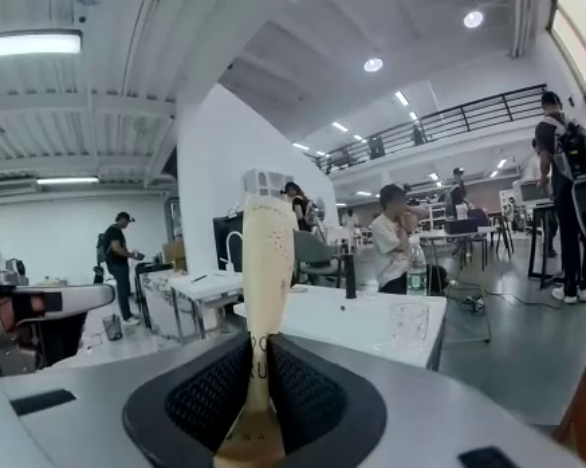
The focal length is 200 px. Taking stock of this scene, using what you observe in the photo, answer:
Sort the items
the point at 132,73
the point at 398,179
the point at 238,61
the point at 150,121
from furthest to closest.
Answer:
the point at 398,179 → the point at 238,61 → the point at 150,121 → the point at 132,73

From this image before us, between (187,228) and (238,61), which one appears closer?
(187,228)

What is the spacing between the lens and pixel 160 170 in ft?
10.06

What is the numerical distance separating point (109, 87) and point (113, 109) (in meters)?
0.23

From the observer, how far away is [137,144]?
2399mm

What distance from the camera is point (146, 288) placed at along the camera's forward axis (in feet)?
4.98

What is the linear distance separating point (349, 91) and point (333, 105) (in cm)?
68.5

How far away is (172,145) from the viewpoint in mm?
2415

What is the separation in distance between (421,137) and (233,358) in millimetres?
6820

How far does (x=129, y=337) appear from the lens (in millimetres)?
1735

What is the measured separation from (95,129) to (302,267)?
314.7cm

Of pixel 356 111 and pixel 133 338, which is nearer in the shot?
pixel 133 338

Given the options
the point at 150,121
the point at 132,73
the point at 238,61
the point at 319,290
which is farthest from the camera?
the point at 238,61

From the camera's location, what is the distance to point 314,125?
21.907ft

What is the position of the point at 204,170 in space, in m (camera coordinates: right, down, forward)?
(-0.852, -0.622, 1.788)

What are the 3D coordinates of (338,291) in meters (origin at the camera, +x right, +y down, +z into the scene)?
(0.220, 0.273, 0.949)

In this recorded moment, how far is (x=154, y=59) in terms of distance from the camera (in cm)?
118.4

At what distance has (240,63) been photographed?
4.20m

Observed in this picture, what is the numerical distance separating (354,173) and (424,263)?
6141 mm

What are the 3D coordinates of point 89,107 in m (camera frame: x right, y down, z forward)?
(-1.926, -1.253, 1.150)

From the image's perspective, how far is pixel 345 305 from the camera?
2.500 ft

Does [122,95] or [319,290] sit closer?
[319,290]

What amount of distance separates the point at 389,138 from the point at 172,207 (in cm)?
623.3
